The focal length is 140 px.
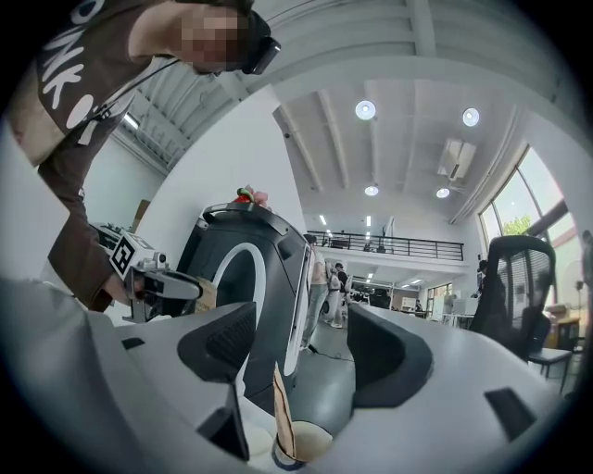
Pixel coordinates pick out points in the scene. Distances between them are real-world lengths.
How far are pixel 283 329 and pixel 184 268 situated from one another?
59.8 centimetres

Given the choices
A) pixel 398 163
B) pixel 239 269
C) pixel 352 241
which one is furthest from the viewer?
pixel 352 241

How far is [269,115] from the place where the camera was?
1.033 m

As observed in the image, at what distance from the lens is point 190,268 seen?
0.610m

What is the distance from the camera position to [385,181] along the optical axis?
18.368 feet

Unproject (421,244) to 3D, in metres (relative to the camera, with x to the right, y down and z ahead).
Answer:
(5.094, 0.364, 4.666)

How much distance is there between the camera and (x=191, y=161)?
58.2cm

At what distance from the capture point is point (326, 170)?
6.335 metres

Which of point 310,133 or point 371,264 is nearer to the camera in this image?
point 310,133

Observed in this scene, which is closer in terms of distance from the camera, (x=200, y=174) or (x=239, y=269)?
(x=239, y=269)

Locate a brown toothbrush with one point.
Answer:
(281, 412)

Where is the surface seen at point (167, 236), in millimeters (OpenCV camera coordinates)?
(-627, 2, 530)

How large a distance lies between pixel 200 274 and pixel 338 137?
6.131m

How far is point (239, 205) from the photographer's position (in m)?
0.529

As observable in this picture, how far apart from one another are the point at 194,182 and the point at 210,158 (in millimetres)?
182

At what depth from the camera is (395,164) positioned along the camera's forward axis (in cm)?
465.2

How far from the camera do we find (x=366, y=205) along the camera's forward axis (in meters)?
7.145

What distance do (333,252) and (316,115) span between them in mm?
5771
